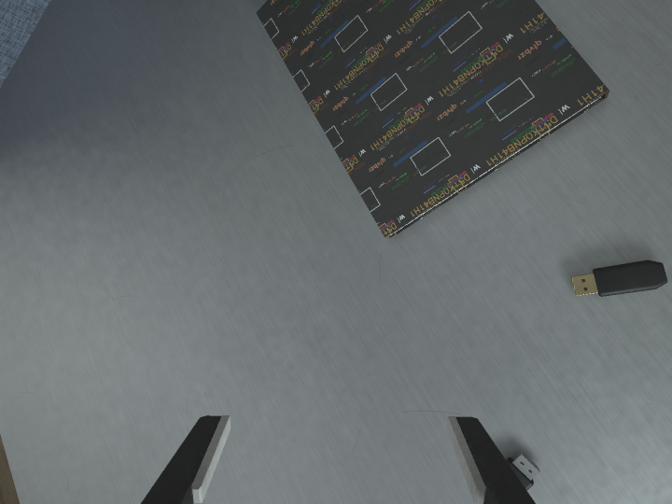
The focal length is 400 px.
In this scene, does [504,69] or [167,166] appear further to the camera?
[167,166]

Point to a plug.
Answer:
(622,279)

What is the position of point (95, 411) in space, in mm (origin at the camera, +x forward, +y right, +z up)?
(481, -291, -193)

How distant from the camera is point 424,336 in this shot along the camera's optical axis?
29.7 cm

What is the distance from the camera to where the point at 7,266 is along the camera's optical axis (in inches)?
22.97

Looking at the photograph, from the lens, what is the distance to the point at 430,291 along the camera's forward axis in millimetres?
295

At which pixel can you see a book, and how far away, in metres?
(429,91), 0.285 metres

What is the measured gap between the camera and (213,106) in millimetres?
399

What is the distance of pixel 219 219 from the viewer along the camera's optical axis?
1.288ft

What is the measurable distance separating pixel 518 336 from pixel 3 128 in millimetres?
742

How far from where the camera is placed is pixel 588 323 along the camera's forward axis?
24.9 centimetres

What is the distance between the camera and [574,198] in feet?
0.831

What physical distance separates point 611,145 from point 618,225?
0.050m

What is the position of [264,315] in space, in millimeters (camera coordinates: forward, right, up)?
(366, -66, -58)

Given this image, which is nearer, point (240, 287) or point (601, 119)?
point (601, 119)

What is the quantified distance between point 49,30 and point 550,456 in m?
0.740

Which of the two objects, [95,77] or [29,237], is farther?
[29,237]

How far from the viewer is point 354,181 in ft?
1.023

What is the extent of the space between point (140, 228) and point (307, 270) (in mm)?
225
